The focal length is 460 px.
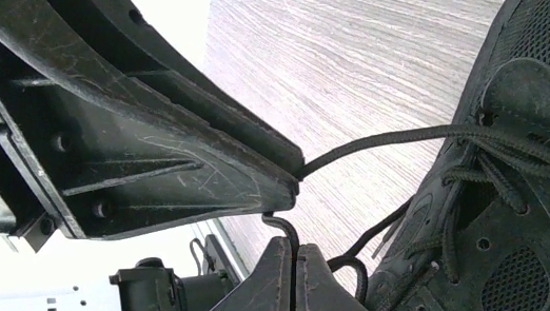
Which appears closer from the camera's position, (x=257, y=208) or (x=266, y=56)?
(x=257, y=208)

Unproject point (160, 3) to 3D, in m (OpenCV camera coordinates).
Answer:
(-0.163, -0.217, 0.687)

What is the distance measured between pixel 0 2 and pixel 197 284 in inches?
18.92

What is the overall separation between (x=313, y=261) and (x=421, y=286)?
5.7 cm

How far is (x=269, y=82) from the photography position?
18.87 inches

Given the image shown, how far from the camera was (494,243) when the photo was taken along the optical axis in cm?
13.6

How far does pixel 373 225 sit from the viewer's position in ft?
1.052

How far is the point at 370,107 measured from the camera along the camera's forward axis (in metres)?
0.324

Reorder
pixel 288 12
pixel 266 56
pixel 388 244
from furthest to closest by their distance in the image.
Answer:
1. pixel 266 56
2. pixel 288 12
3. pixel 388 244

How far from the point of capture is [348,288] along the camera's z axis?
1.133 ft

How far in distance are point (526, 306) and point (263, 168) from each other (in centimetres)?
9.5

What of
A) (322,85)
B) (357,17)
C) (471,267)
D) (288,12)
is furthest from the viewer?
(288,12)

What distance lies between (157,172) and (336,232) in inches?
9.17

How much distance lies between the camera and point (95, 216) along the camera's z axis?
6.77 inches

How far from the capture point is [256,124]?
0.544ft

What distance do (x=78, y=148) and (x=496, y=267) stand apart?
145mm

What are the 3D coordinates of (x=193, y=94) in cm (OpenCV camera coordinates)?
(-2.7, -2.0, 15.9)

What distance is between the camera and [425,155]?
10.82 inches

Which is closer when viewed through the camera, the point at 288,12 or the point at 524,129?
the point at 524,129

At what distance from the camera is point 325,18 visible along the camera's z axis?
0.379m

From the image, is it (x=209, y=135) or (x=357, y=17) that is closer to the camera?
(x=209, y=135)

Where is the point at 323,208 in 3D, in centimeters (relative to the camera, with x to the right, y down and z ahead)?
(4.2, 4.5, 38.3)

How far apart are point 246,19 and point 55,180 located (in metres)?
0.409
